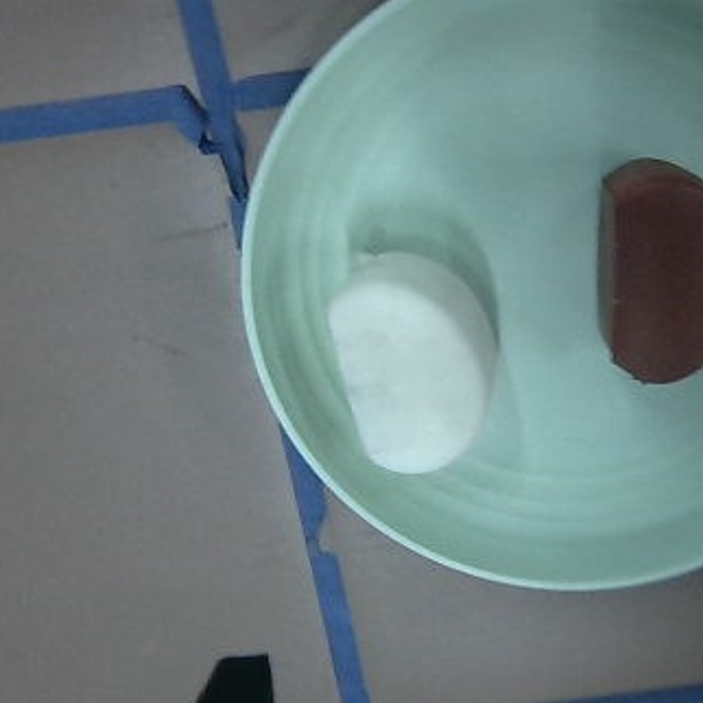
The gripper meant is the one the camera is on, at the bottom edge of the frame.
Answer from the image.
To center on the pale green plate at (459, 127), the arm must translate left.
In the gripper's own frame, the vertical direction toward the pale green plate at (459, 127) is up.
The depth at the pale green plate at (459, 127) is 30.2 centimetres.
